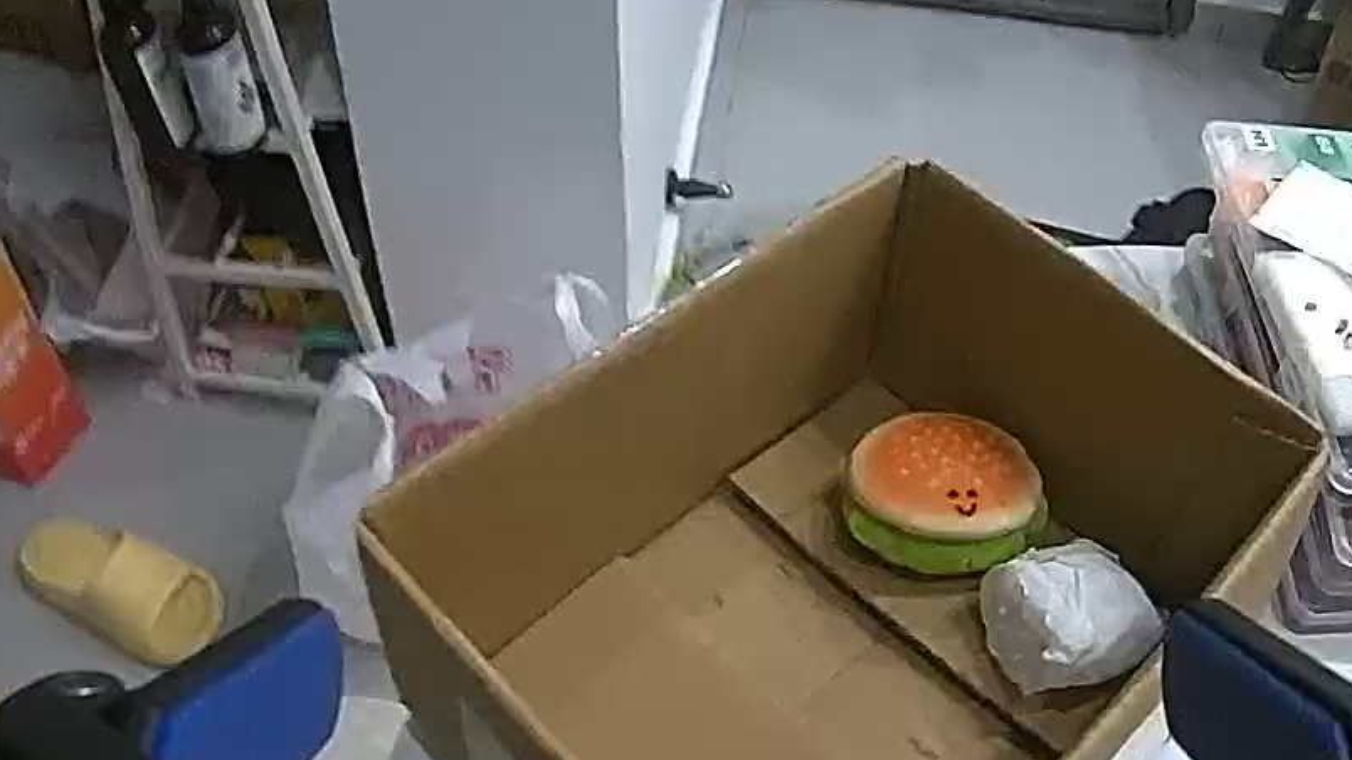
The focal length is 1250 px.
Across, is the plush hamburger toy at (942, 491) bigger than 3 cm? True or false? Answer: True.
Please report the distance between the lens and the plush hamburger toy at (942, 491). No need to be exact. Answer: That's 36 cm.
